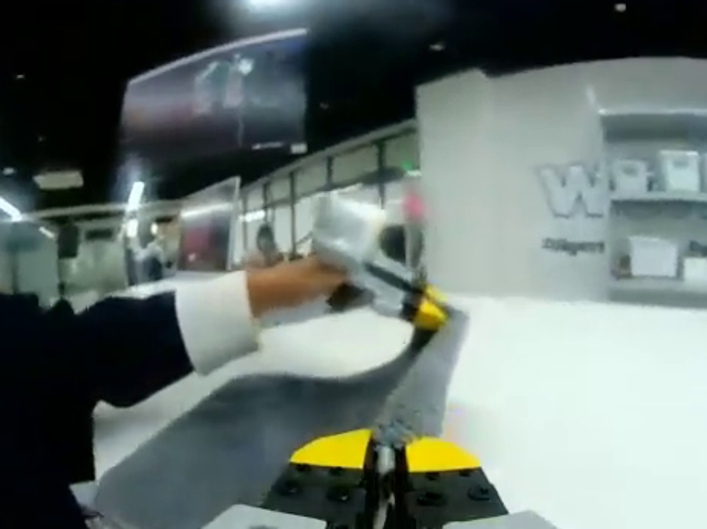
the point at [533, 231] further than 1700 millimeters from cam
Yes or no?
yes
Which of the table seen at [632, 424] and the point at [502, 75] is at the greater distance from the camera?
point at [502, 75]
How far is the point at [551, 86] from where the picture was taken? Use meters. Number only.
2.151
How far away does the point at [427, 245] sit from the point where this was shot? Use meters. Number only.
3.115
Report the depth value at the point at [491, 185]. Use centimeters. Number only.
264.4
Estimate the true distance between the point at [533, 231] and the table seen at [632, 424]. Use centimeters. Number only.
257.1
